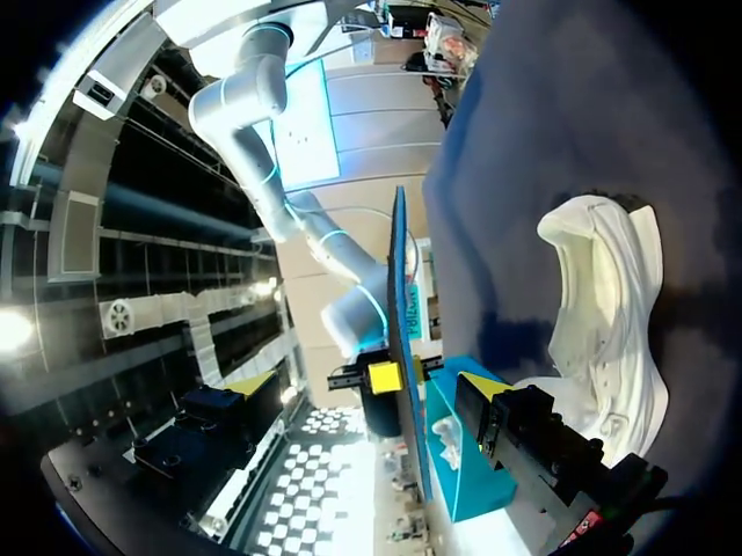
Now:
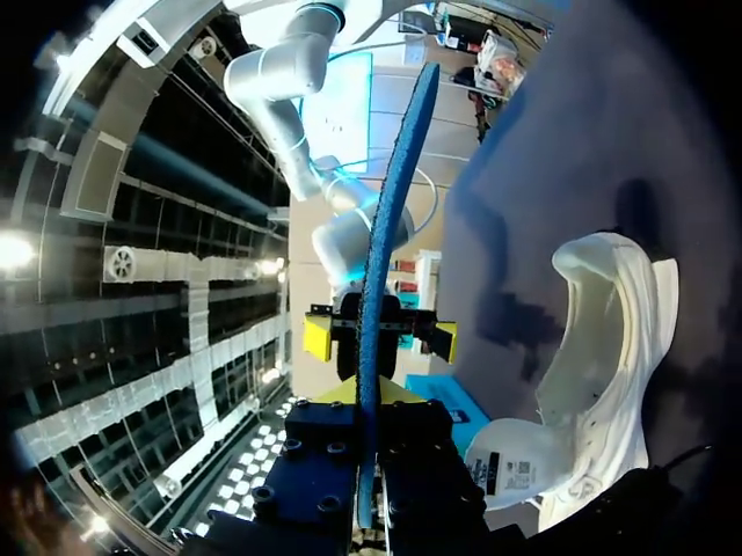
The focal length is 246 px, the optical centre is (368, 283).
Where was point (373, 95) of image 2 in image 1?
[331, 99]
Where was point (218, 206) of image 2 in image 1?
[200, 240]
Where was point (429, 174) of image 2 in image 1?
[402, 165]
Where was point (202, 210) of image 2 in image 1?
[186, 247]
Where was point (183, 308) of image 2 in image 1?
[189, 347]
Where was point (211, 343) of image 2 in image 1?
[224, 375]
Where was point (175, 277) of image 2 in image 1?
[174, 318]
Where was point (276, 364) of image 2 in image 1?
[291, 382]
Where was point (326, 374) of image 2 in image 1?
hidden
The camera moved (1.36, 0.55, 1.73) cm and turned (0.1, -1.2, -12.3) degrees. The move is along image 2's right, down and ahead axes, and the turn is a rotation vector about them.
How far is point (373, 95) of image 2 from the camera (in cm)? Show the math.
Match in image 1: (331, 99)
Lens distortion: too large to triangulate
Estimated depth ≈ 199.4 cm
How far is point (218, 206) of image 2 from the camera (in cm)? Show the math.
Match in image 1: (200, 240)
Lens distortion: too large to triangulate
Estimated depth ≈ 525.0 cm
